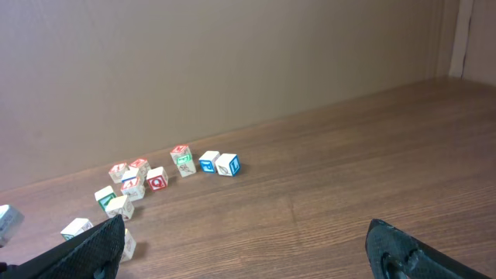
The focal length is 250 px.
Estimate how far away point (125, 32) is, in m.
0.518
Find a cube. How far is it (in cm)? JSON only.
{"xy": [228, 163], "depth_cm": 44.5}
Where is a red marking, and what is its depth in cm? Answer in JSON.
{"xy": [136, 163], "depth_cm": 52.5}
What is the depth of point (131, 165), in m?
0.524
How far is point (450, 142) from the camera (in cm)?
39.1
